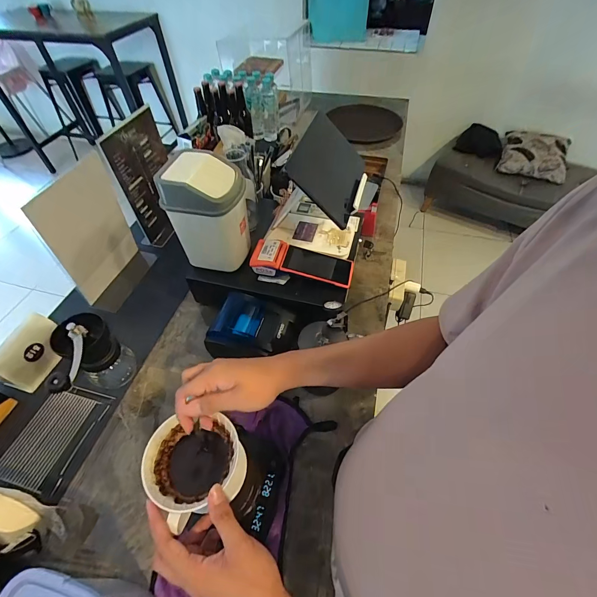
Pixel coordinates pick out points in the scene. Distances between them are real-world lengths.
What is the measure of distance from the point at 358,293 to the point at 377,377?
36.9 centimetres

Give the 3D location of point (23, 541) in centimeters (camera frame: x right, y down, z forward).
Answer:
(-39.6, 35.0, 45.4)

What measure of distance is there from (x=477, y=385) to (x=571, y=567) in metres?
0.102

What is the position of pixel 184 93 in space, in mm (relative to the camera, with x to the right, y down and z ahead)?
(-849, -1528, 2350)

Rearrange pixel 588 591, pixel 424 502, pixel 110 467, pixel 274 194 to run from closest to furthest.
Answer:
pixel 588 591
pixel 424 502
pixel 110 467
pixel 274 194

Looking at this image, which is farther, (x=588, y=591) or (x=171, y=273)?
(x=171, y=273)

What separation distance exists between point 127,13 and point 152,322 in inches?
94.16

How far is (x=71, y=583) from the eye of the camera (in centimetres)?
32.9

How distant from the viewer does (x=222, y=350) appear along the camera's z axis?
63.9 centimetres

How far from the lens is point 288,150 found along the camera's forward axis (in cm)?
106.1

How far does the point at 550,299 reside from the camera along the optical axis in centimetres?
20.6

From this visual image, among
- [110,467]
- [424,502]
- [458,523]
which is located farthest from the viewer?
[110,467]

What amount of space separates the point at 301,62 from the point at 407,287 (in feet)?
4.296

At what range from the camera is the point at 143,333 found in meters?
0.798

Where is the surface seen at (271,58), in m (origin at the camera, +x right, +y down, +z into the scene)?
(-0.126, -1.127, 1.483)

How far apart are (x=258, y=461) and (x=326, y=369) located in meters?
0.236

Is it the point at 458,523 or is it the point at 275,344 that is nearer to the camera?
the point at 458,523

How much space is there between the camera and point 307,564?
18.62 inches

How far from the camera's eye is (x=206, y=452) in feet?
1.333

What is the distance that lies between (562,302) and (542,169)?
2.211 meters

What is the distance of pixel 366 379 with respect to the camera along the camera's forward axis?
0.437 metres

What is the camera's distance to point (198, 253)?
68.3cm

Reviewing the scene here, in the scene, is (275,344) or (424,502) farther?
(275,344)
